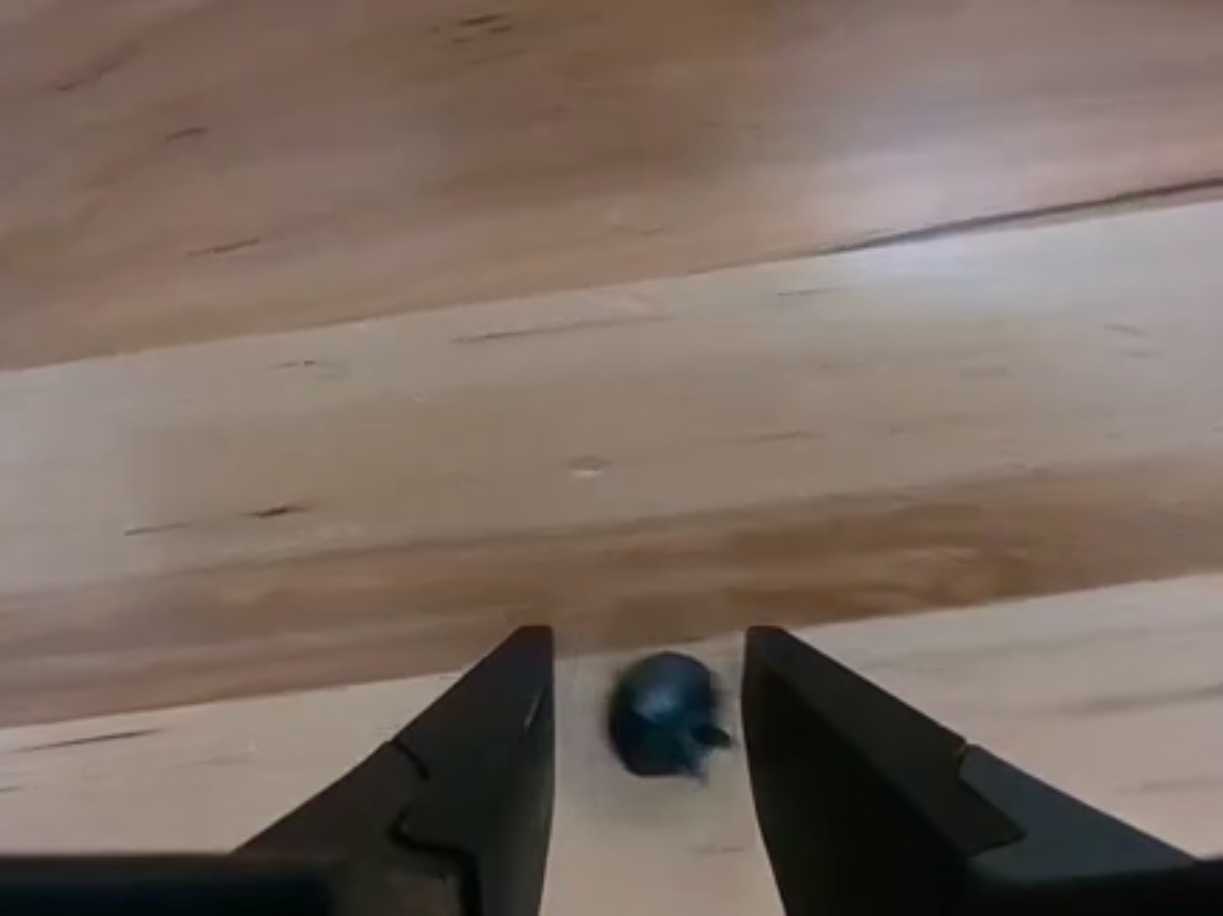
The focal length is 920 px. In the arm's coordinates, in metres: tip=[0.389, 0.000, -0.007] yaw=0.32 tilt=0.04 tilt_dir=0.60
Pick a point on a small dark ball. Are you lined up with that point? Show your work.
Small dark ball: pixel (666, 734)
Going straight down, the gripper lands at: (662, 662)
Error right in the image ~ 0.001 m
Error up in the image ~ -0.010 m
Image right, in the arm's axes = (cos(yaw), sin(yaw)) = (cos(0.32), sin(0.32)) = (0.949, 0.315)
Image up, in the arm's axes = (-sin(yaw), cos(yaw)) = (-0.315, 0.949)
Move = error right * image right + error up * image up = 0.001 * (0.949, 0.315) + (-0.010) * (-0.315, 0.949) = (0.004, -0.009) m
New position = tip + move = (0.389, 0.000) + (0.004, -0.009) = (0.393, -0.009) m
Length of the move = sqrt(0.004**2 + (-0.009)**2) = 0.010 m
Lined up (within 0.02 m)? 0.010 < 0.02, so yes
